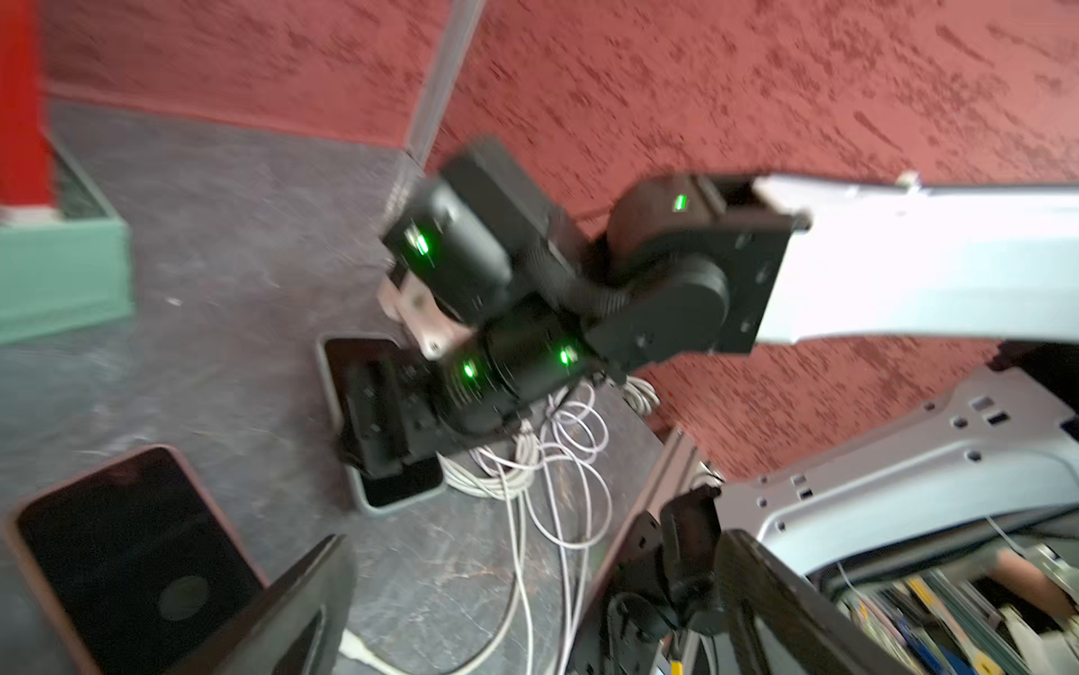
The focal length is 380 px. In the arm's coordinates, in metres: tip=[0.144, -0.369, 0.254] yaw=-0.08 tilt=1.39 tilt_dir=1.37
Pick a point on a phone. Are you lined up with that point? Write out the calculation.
Phone: pixel (396, 491)
Going straight down, the gripper lands: below the picture
Offset right in the picture ≈ -0.001 m
Offset up in the picture ≈ 0.110 m
Picture right, in the arm's axes = (cos(yaw), sin(yaw)) = (cos(-0.08), sin(-0.08)) = (0.997, -0.080)
Picture up, in the arm's axes = (-sin(yaw), cos(yaw)) = (0.080, 0.997)
Move = offset right × picture right + offset up × picture up = -0.001 × (0.997, -0.080) + 0.110 × (0.080, 0.997) = (0.008, 0.110) m
Target = tip + move = (0.144, -0.369) + (0.008, 0.110) = (0.152, -0.259) m
Length of the move = √(0.008² + 0.110²) = 0.110 m
Lined up (within 0.02 m)? 0.110 ≥ 0.02, so no
